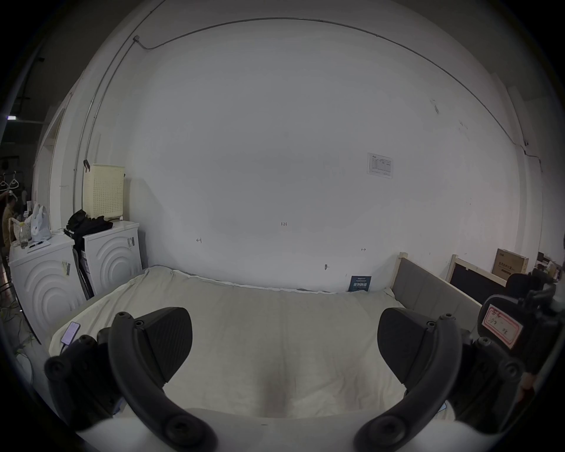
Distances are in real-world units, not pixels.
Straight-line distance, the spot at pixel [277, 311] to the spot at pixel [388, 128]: 1.535 metres.
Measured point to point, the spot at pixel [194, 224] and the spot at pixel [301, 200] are 0.812 metres apart.
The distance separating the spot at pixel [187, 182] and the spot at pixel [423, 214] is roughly 1.937 metres.
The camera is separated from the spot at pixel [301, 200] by 1.118 metres.
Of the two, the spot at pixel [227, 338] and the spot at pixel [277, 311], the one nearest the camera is the spot at pixel [227, 338].
